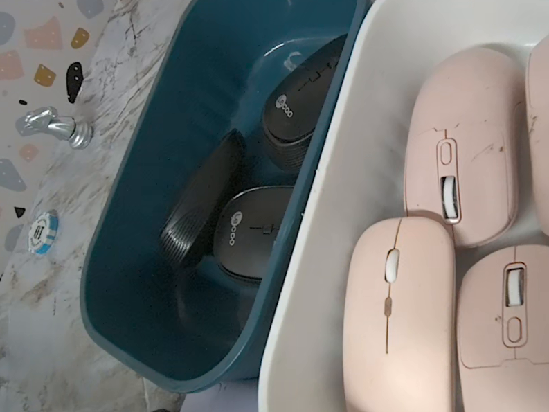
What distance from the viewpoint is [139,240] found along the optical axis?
35.5 cm

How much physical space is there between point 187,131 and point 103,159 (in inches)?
7.26

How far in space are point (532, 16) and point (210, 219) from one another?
219 mm

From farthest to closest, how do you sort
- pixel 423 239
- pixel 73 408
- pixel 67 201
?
pixel 67 201 → pixel 73 408 → pixel 423 239

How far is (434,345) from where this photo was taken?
192mm

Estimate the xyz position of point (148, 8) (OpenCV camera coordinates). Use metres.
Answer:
(-0.124, -0.195, 0.567)

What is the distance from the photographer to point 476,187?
0.204 metres

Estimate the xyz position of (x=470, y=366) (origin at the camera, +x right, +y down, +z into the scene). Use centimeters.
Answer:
(8.0, 6.2, 17.6)

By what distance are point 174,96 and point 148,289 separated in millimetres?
127

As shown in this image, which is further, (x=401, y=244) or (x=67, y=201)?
(x=67, y=201)

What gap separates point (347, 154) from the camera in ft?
0.756

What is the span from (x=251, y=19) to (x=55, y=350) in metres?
0.317

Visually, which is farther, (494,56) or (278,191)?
(278,191)

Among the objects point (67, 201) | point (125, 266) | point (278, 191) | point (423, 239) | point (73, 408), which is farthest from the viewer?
point (67, 201)

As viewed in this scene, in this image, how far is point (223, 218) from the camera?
315mm

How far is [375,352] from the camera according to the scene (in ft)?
0.681

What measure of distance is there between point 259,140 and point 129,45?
269mm

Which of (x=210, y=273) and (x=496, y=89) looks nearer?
(x=496, y=89)

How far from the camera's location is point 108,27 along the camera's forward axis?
2.017 ft

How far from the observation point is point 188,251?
1.052 feet

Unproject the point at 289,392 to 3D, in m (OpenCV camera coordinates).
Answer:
(0.008, 0.079, 0.210)

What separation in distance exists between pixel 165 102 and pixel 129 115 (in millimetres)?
170

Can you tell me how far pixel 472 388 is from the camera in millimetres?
173
